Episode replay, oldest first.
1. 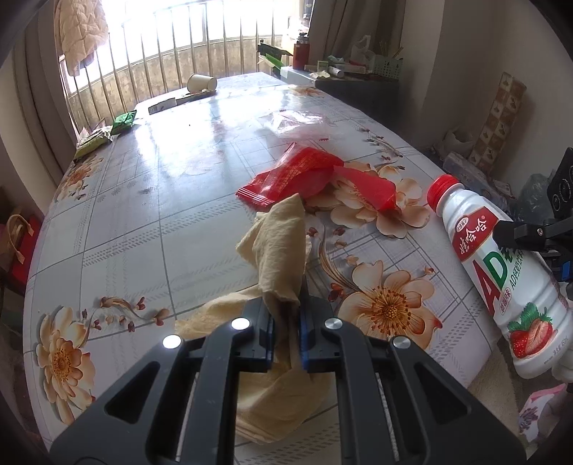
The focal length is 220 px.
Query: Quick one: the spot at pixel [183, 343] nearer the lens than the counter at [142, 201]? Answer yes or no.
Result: Yes.
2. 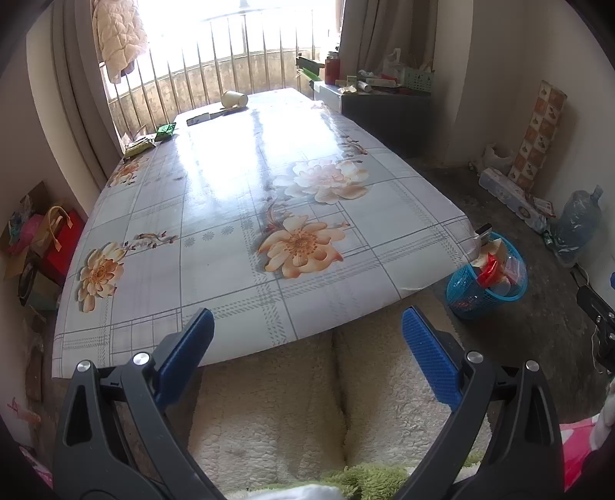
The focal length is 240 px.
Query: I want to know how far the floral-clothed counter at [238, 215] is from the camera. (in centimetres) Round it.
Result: Roughly 28 centimetres.
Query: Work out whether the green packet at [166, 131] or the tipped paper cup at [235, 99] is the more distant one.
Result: The tipped paper cup.
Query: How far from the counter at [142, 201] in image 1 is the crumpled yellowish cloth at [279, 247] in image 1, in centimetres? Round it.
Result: Roughly 19 centimetres.
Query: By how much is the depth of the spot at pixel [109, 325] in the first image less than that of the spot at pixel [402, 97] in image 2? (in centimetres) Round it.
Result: 82 centimetres.
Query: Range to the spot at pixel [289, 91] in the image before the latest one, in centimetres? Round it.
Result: Roughly 42 centimetres.
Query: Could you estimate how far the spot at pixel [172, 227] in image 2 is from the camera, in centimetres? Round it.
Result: Roughly 27 centimetres.
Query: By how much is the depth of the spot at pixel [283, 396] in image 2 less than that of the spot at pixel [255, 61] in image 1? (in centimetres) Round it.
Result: 145 centimetres.
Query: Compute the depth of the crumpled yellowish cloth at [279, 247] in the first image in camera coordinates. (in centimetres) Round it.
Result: Roughly 9 centimetres.
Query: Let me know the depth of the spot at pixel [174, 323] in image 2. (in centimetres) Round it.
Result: Roughly 19 centimetres.
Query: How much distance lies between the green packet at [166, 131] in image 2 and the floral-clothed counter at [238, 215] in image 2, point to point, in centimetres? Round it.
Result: Roughly 44 centimetres.
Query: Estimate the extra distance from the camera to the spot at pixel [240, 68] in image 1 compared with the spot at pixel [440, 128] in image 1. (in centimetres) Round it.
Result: Roughly 56 centimetres.
